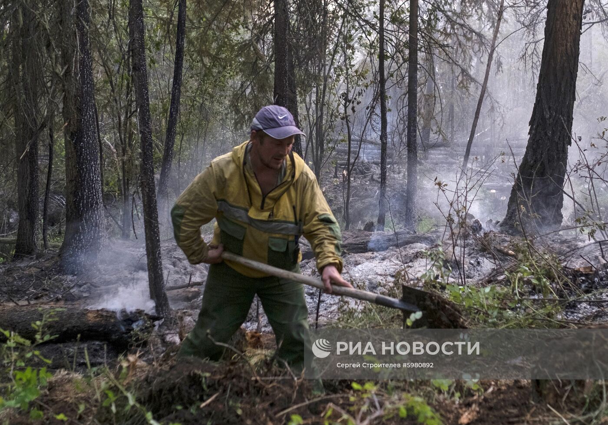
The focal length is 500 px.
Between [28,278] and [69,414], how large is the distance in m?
5.43

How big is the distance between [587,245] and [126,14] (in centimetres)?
972

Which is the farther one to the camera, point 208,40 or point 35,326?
point 208,40

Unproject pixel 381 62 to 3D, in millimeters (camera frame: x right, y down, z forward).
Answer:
(1655, -3217, 10750)

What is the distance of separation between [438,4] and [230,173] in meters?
8.69

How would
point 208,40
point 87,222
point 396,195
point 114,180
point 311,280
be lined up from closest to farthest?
point 311,280
point 87,222
point 208,40
point 114,180
point 396,195

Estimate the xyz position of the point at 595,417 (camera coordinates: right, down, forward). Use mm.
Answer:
(1479, 1042, 2539)

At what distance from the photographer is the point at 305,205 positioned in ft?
11.6

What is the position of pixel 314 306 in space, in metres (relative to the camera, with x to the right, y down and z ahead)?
(0.12, 1.15, 6.11)

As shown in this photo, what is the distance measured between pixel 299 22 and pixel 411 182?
4961mm

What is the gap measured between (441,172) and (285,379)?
2121 cm

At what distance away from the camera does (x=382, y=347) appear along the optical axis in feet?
12.5

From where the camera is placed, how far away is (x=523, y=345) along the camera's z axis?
3.65m

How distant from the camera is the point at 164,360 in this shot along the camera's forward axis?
3.74 metres

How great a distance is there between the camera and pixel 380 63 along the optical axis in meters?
10.8

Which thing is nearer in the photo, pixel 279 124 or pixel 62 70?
pixel 279 124

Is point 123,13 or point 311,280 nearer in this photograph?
point 311,280

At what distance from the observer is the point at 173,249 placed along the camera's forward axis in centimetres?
863

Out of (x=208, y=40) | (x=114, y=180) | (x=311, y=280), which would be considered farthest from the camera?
(x=114, y=180)

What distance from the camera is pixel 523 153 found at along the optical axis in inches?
1275

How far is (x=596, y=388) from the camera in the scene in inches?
106

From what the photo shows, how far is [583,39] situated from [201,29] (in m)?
47.5

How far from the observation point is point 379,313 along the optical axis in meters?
4.75
